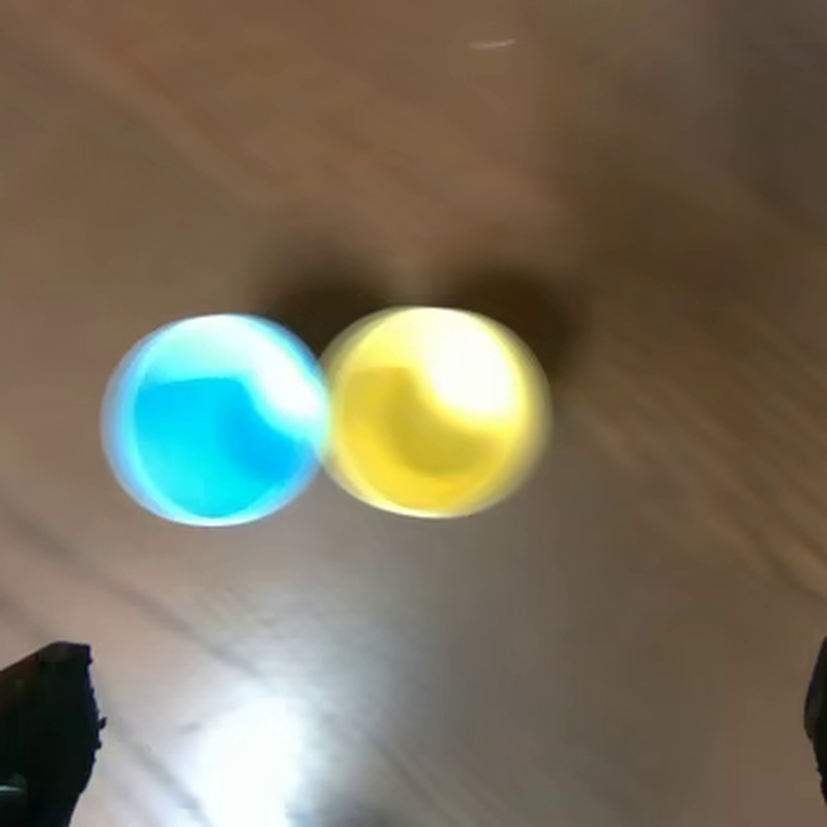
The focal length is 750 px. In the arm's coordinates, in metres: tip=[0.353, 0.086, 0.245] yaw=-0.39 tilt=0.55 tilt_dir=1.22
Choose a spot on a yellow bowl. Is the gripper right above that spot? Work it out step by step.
Yellow bowl: at (439, 391)
Going straight down, the gripper lands at: (448, 536)
Gap right in the picture ≈ -0.005 m
Gap up in the picture ≈ 0.068 m
Picture right, in the arm's axes = (cos(yaw), sin(yaw)) = (cos(-0.39), sin(-0.39)) = (0.925, -0.380)
Picture up, in the arm's axes = (-sin(yaw), cos(yaw)) = (0.380, 0.925)
Move = gap right * picture right + gap up * picture up = -0.005 * (0.925, -0.380) + 0.068 * (0.380, 0.925) = (0.021, 0.065) m
New position = tip + move = (0.353, 0.086) + (0.021, 0.065) = (0.374, 0.151) m
Length of the move = sqrt(0.021^2 + 0.065^2) = 0.068 m
Lined up (within 0.02 m)? 0.068 >= 0.02, so no
